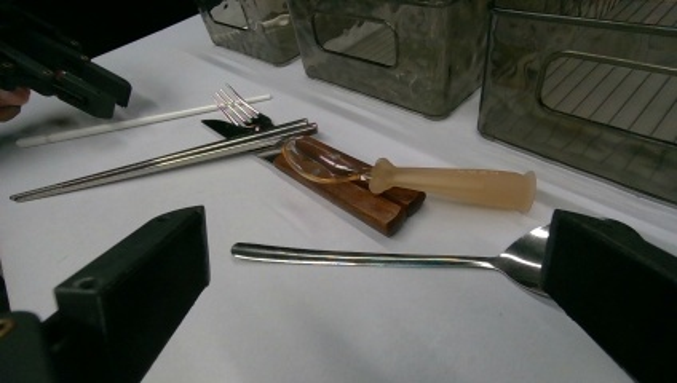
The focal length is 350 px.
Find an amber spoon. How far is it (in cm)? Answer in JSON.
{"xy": [498, 189], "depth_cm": 16.7}
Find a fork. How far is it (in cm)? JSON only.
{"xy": [243, 115], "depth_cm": 28.8}
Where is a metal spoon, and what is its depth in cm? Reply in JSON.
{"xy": [518, 262], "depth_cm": 15.2}
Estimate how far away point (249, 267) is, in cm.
18.0
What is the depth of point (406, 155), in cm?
21.7
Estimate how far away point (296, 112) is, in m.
0.279
